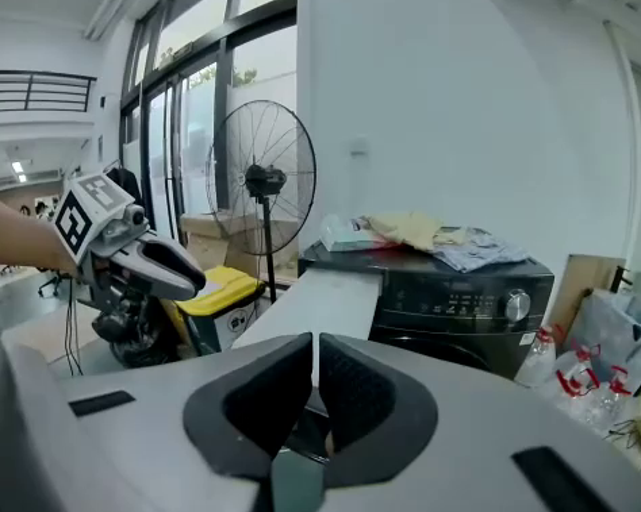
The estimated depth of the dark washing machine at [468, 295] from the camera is 0.366 meters.
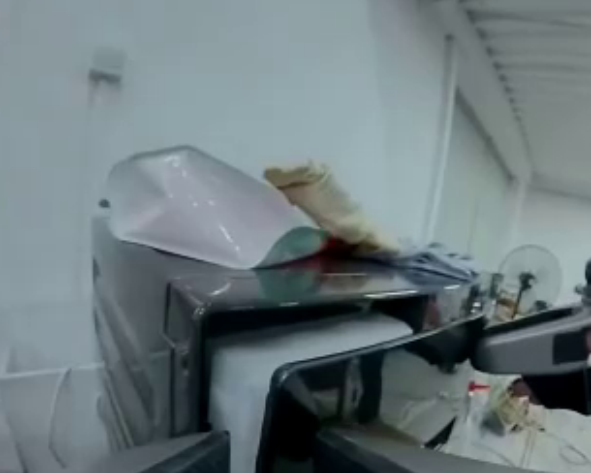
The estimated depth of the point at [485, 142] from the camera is 3.092 meters.
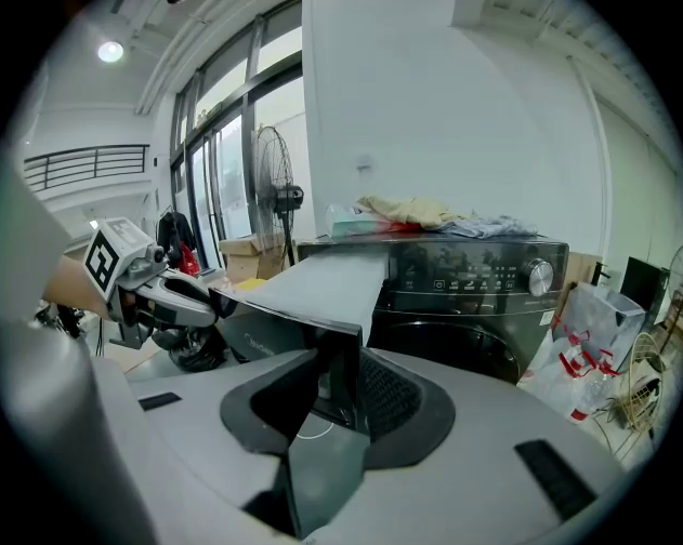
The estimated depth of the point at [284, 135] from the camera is 1.303 meters.
